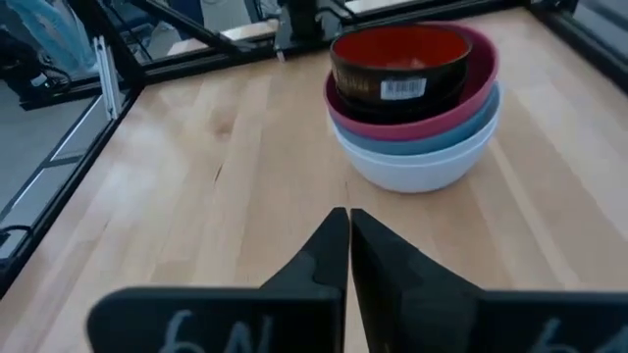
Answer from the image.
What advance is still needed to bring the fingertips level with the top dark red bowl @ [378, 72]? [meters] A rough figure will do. 0.15
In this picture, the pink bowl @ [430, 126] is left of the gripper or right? right
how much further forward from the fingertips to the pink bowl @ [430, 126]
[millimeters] 143
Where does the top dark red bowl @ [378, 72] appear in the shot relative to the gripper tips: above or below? above
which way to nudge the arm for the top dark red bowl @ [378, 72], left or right right
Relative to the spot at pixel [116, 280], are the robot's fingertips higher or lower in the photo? higher
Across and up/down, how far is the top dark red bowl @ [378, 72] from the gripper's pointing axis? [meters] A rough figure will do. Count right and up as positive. [0.04, 0.04]
